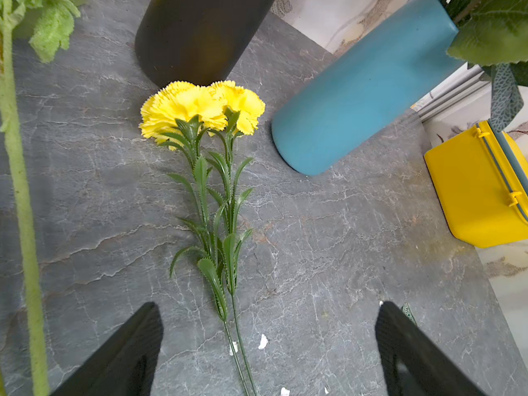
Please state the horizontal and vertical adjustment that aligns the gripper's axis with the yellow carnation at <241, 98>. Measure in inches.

1 inch left, then 1 inch up.

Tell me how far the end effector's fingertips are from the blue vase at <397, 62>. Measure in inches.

9 inches.

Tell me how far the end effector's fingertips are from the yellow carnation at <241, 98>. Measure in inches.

7 inches.

